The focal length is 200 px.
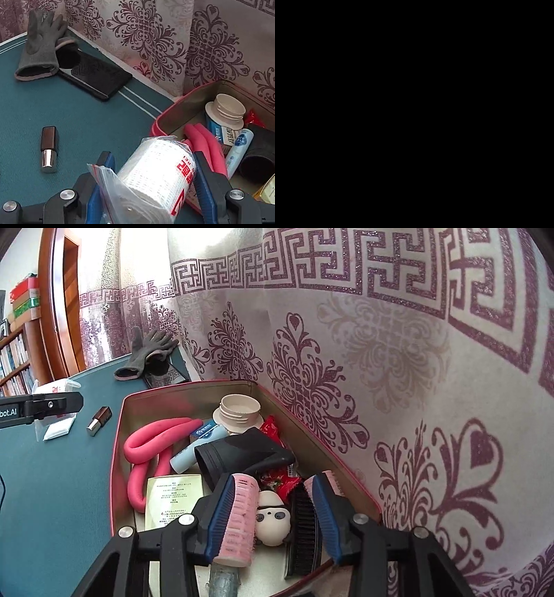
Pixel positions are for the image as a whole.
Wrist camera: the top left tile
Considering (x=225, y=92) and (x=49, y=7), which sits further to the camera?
(x=49, y=7)

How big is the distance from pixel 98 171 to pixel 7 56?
440mm

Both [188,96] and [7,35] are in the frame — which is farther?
[7,35]

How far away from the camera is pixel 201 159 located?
0.339 feet

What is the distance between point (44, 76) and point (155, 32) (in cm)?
21.1

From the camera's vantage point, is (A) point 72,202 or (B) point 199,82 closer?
(A) point 72,202

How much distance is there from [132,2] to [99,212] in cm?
34.7

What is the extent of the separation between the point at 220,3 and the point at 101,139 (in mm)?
242

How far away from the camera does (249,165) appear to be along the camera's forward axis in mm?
215

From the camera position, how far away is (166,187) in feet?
0.274

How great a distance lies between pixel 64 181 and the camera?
0.218 metres

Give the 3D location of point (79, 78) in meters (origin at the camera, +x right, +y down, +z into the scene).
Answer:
(-0.100, -0.057, 0.332)

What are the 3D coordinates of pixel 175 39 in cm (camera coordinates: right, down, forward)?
(4.8, -9.3, 24.4)

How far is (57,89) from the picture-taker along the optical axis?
1.058ft

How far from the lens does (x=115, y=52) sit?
397 millimetres

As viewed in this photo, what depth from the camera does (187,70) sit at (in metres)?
0.334

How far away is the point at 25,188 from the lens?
0.205 m
